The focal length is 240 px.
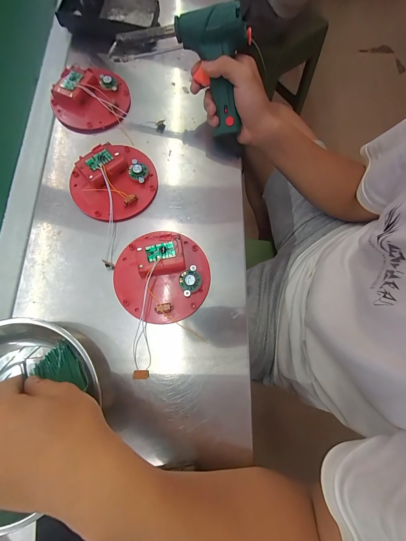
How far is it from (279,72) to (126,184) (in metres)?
0.856

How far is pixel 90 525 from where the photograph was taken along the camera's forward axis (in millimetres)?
168

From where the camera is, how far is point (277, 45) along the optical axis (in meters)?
0.848

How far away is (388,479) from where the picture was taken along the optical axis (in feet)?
0.562

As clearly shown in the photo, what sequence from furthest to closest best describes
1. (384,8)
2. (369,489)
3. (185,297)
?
1. (384,8)
2. (185,297)
3. (369,489)

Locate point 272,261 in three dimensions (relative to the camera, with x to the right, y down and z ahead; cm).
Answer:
(15.0, -2.0, 51.5)

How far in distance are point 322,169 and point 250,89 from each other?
0.562ft

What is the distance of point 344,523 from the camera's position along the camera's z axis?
18.5 centimetres

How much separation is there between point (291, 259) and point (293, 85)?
3.367ft

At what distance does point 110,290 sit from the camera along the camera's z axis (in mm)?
316

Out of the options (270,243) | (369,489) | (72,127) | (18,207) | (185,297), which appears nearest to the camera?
(369,489)

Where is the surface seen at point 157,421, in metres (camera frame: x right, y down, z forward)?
(-0.063, 0.212, 0.335)

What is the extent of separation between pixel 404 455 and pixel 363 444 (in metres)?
0.038

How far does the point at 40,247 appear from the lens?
32.6cm

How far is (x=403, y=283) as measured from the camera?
21.8cm

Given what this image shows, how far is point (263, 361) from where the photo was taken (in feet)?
1.427

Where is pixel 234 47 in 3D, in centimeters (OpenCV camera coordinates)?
(4.2, -29.4, 31.5)

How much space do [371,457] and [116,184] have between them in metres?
0.414

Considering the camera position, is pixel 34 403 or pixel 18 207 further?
pixel 18 207

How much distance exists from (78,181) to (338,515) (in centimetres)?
46.0

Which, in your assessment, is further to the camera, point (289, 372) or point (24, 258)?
point (289, 372)

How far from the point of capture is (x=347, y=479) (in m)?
0.188

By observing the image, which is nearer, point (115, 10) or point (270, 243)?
point (115, 10)
